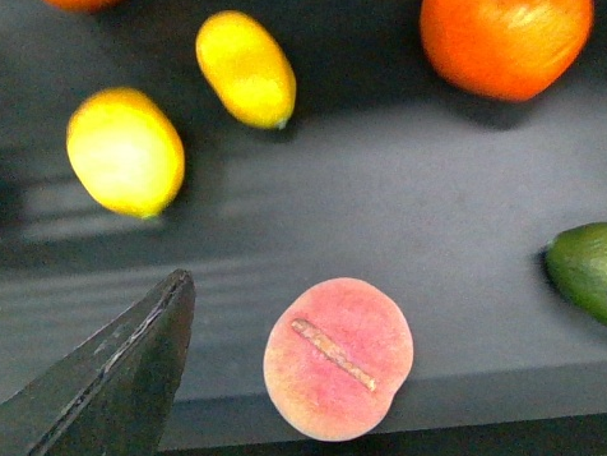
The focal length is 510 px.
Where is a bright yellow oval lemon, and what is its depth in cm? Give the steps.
Pixel: (124, 151)
Endpoints: (79, 106), (173, 200)
Apparent size = √((173 − 79)² + (200 − 106)²) = 133 px
Actual size ≈ 8.0 cm
Distance from the camera = focal length × actual size ÷ apparent size = 510 × 8.0 ÷ 133 = 30.7 cm
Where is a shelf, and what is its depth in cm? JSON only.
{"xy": [445, 210], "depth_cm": 29.9}
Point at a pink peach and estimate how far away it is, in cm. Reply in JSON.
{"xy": [337, 357], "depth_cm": 25.1}
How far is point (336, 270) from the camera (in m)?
0.29
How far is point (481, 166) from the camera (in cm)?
30.2
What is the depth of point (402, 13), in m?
0.34
